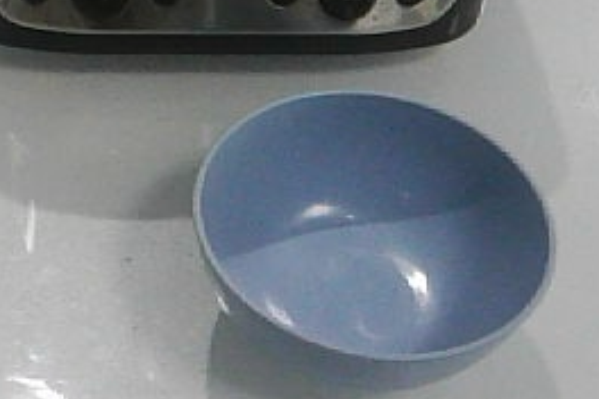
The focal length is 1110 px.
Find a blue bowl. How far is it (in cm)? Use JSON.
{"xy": [377, 225], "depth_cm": 47.4}
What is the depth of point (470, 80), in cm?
55.2
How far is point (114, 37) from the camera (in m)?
0.528
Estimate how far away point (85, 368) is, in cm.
43.2
